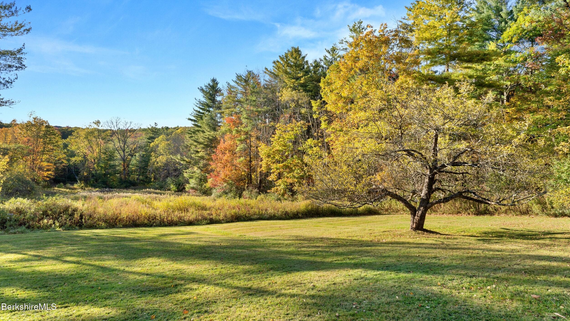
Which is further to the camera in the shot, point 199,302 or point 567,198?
point 567,198

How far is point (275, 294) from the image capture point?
4824mm

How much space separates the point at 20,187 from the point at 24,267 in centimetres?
2773

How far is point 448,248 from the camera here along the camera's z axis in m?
8.11

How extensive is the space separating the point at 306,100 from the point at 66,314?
91.5 ft

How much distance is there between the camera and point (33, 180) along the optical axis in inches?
1341

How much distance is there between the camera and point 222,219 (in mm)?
17499

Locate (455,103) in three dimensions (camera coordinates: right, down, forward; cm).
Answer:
(624, -209, 987)

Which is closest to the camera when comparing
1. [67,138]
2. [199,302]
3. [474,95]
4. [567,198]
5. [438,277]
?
[199,302]

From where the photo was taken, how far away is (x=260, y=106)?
33.3 m

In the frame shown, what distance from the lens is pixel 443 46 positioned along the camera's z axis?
19.9 meters

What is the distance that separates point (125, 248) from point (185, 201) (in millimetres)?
10316

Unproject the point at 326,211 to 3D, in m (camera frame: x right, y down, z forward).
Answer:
(3.15, 3.87, 20.48)

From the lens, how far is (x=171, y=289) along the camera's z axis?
5.05 metres

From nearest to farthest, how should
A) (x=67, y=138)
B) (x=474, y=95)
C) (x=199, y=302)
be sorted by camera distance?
(x=199, y=302), (x=474, y=95), (x=67, y=138)

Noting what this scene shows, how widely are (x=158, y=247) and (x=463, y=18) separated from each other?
2426 cm

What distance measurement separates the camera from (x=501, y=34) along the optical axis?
2536cm

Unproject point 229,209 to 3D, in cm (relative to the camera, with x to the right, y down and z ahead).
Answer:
(-379, 335, 1853)

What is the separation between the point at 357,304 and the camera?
4.35m

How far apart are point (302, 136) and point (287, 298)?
27.1 meters

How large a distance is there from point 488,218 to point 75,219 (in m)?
23.6

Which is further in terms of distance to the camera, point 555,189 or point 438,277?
point 555,189

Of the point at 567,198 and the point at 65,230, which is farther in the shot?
the point at 65,230
